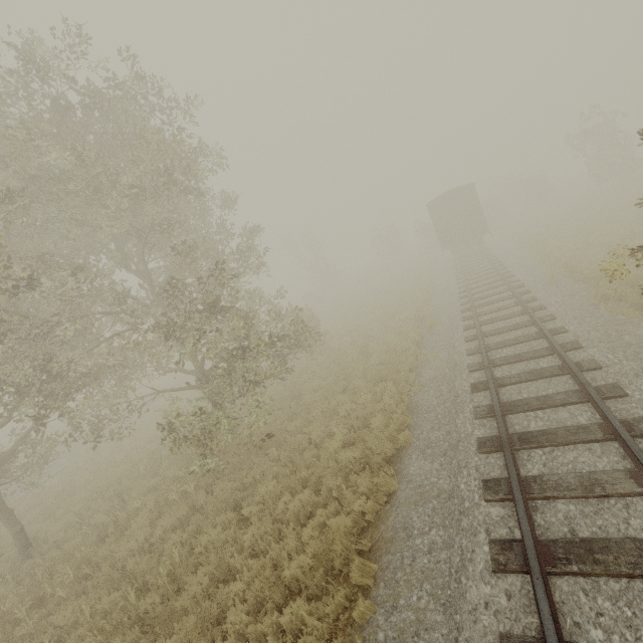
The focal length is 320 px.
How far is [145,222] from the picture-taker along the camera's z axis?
36.1 ft

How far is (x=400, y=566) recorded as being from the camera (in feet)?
15.1

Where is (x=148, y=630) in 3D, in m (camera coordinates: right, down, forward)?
(-3.00, 5.35, 5.56)

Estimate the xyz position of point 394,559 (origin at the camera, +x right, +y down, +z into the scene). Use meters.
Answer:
(1.08, 3.51, 4.75)

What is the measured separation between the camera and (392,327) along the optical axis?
17172 millimetres

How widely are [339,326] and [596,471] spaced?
57.1ft

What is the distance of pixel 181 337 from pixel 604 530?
830cm

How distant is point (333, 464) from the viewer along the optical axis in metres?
7.39

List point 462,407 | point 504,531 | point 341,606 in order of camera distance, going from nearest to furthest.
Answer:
1. point 504,531
2. point 341,606
3. point 462,407

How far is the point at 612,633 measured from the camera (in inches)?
118

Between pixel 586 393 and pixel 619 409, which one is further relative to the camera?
pixel 586 393

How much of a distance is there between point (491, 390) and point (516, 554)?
11.6ft

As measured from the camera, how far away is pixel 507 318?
10.6 meters

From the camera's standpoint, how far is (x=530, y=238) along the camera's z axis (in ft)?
73.9

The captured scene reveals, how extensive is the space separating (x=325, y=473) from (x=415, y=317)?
407 inches

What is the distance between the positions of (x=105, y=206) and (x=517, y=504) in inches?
417

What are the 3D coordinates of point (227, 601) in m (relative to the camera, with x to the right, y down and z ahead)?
(-1.60, 4.78, 5.49)

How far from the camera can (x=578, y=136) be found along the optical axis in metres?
26.7

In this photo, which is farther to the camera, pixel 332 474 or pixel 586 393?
pixel 332 474

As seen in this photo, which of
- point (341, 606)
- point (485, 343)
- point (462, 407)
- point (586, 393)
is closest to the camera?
point (341, 606)

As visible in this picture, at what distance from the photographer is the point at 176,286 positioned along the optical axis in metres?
8.12

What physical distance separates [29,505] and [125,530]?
329 inches

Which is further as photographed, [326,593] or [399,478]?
[399,478]
